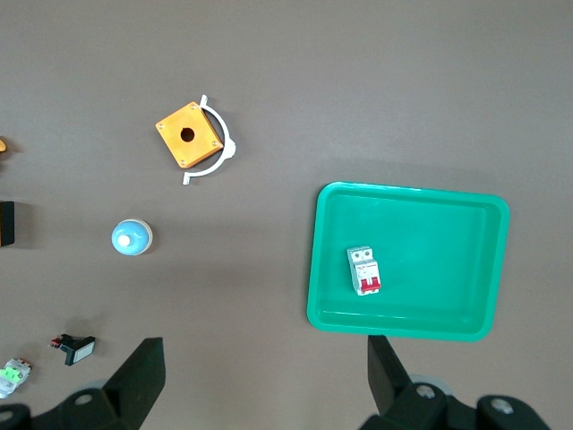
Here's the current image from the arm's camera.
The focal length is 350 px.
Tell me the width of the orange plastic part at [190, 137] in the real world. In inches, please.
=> 2.8in
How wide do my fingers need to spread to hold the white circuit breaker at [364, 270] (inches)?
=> 1.6in
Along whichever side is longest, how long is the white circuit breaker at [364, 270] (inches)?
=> 3.1in
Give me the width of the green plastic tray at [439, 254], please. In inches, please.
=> 12.8in
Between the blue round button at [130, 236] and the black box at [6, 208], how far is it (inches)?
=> 8.8in
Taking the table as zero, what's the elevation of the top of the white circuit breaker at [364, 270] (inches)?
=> 2.6in
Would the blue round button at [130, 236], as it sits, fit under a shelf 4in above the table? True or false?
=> true
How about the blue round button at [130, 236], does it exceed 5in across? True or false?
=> false
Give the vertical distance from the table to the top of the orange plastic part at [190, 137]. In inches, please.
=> 2.5in
